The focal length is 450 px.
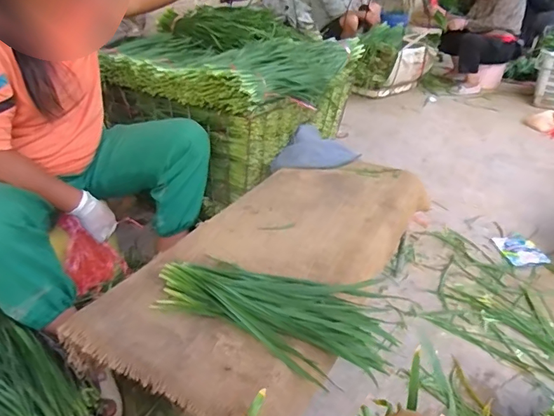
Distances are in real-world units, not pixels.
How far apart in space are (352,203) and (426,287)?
1.479 feet

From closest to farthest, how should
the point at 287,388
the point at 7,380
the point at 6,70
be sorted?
the point at 287,388, the point at 7,380, the point at 6,70

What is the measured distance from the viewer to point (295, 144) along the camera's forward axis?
50.15 inches

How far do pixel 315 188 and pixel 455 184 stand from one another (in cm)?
104.4

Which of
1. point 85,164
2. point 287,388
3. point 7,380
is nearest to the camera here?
point 287,388

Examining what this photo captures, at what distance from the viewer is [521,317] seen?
1227mm

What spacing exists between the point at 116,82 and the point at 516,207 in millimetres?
1538

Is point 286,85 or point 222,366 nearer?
point 222,366

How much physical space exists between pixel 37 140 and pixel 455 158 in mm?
1859

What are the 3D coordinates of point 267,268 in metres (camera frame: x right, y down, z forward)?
(-0.019, 0.117, 0.874)

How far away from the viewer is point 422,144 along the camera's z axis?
2.402 metres

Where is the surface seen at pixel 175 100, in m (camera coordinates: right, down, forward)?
(-0.287, -0.304, 1.276)

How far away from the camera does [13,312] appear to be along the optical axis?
860 mm

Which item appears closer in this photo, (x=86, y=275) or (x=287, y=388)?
(x=287, y=388)

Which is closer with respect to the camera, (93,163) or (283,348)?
(283,348)

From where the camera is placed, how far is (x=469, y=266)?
4.748 ft

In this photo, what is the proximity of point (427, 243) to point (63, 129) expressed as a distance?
1180 mm

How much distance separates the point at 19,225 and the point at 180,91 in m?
0.583

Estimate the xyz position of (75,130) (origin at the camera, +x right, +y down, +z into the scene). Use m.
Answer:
(-0.496, -0.190, 1.107)

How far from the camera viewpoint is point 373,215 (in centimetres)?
103.5

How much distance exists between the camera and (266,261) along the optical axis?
0.895m

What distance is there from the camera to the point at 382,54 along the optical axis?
2772 mm

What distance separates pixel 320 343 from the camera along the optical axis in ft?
2.332
